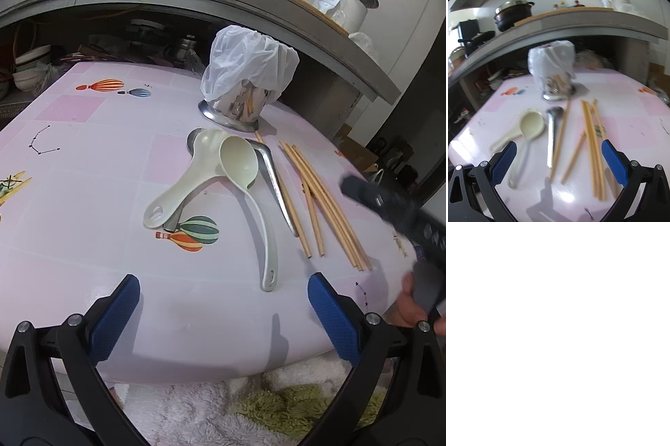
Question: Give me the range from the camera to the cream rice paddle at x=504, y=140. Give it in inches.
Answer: 8.7

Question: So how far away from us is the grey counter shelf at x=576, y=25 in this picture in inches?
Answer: 12.2

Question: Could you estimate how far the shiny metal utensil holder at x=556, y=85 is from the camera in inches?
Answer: 12.2

